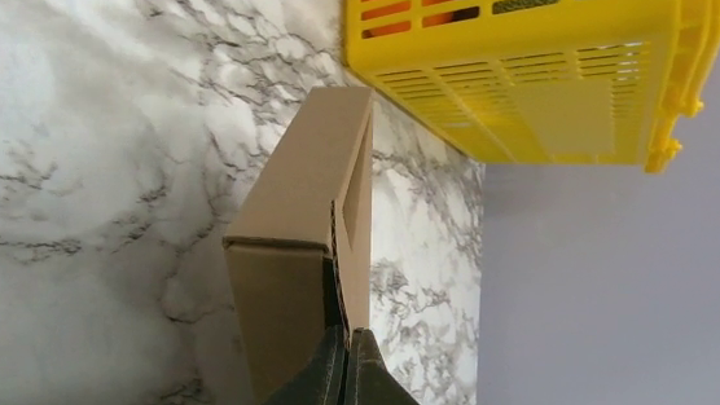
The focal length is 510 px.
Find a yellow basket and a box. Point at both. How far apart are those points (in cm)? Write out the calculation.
Yellow basket: at (578, 78), depth ≈ 36.1 cm
Box: at (295, 243), depth ≈ 12.8 cm
Difference across the image ≈ 21.5 cm
Depth difference = 36.1 − 12.8 = 23.3 cm
Distance = √(difference across the image² + depth difference²) = √(21.5² + 23.3²) = 31.7 cm
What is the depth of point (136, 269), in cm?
22.5
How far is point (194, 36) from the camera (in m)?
0.255
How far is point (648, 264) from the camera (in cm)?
72.2
